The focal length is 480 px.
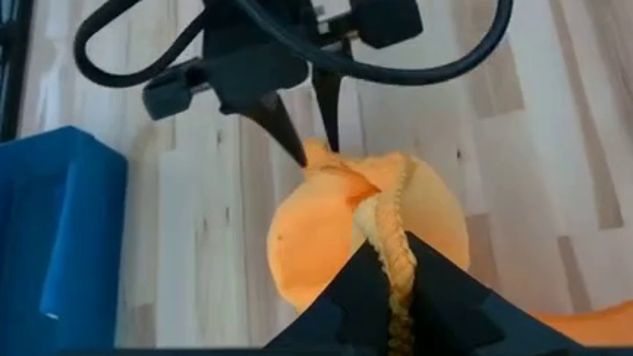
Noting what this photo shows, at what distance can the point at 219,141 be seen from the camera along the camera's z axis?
467 millimetres

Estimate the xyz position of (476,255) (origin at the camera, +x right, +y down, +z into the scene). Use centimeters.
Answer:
(11.7, 5.7, 34.2)

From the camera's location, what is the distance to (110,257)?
0.473 meters

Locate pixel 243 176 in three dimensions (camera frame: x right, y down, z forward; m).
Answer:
(-0.067, -0.001, 0.444)

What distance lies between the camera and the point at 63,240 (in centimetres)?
43.1

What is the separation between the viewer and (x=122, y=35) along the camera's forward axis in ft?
1.851

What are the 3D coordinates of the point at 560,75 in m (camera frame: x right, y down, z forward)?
(0.185, -0.078, 0.347)

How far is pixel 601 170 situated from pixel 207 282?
33.3 cm

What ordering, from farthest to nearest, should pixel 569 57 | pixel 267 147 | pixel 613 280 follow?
pixel 267 147, pixel 569 57, pixel 613 280

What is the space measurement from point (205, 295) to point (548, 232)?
29.0 centimetres

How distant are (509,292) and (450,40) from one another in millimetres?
207

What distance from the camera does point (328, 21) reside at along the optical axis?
11.70 inches

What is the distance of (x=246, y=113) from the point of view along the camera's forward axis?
31.6 cm

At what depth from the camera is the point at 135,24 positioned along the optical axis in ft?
1.840

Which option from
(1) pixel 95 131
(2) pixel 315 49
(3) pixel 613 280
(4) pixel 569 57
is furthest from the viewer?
(1) pixel 95 131

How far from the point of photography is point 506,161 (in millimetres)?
349

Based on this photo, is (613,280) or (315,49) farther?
(613,280)

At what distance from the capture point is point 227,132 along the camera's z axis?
465mm

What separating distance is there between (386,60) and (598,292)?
0.797ft

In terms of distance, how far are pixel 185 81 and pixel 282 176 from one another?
5.79 inches

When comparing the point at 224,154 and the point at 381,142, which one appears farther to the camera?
the point at 224,154

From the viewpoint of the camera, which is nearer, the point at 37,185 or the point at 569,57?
the point at 569,57

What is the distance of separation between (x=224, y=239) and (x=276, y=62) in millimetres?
228
